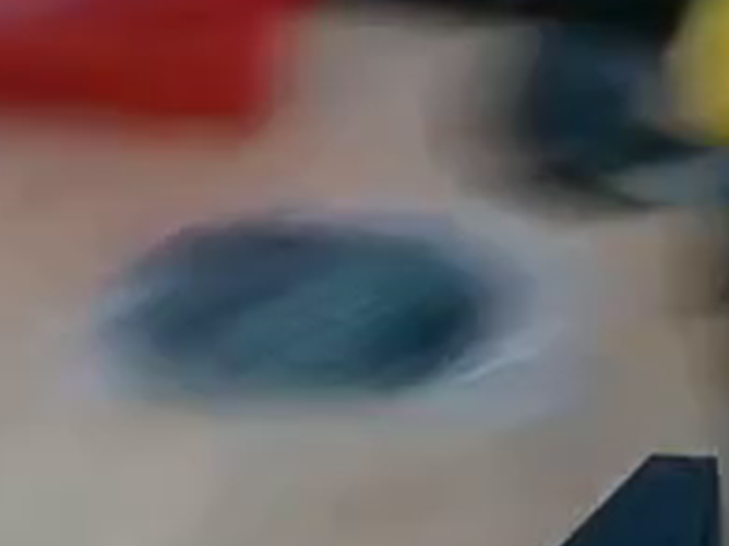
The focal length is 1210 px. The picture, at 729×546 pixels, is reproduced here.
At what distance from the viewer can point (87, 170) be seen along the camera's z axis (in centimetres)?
38.6

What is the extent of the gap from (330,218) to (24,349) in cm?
9.3

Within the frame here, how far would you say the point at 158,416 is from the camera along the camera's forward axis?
28.4 cm

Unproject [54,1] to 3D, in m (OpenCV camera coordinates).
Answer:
(-0.085, -0.078, 0.379)

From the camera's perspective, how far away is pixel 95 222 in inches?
14.12

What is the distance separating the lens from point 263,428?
0.916ft

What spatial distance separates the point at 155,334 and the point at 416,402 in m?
0.067

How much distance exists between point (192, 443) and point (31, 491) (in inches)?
1.27

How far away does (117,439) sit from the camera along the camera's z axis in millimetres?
276

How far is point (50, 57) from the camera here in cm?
39.1

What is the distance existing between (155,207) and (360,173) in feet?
0.204

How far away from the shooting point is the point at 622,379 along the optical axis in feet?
0.964

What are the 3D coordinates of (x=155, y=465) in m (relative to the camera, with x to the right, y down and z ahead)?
(-0.041, 0.040, 0.268)

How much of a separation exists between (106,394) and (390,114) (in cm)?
17.2

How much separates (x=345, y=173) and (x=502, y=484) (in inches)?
5.98

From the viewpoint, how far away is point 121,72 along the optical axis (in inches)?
15.47

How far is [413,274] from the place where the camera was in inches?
13.11

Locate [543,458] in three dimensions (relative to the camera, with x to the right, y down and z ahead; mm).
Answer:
(40, 41, 269)
